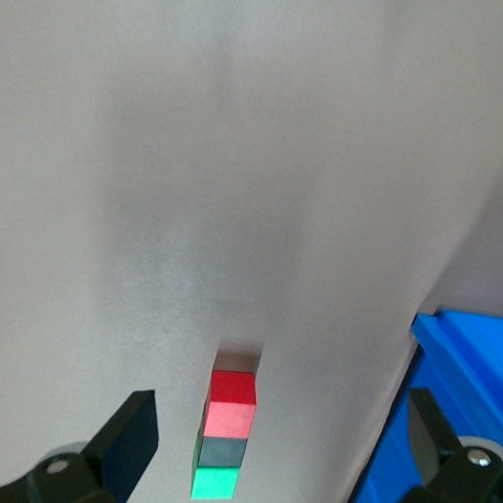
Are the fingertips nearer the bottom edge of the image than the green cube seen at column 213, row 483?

no

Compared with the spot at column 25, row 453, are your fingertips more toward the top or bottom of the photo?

top

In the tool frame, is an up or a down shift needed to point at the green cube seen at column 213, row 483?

down

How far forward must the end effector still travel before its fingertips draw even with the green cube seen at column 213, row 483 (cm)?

16.3 cm

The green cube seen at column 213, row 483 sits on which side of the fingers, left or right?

left

